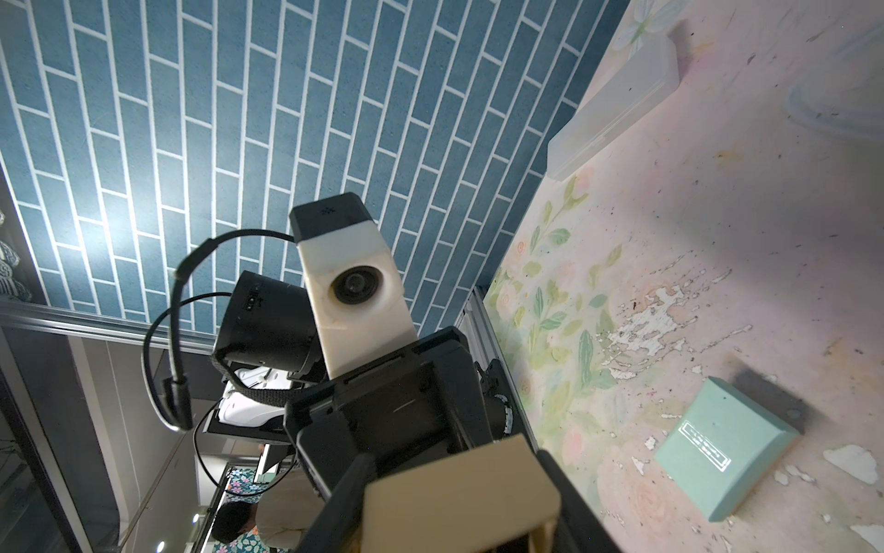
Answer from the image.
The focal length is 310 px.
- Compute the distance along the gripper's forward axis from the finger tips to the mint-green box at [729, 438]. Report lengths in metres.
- About 0.086 metres along the axis.
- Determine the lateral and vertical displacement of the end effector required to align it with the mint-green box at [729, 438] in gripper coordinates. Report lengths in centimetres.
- The gripper should go 19.4 centimetres right and 9.5 centimetres down.
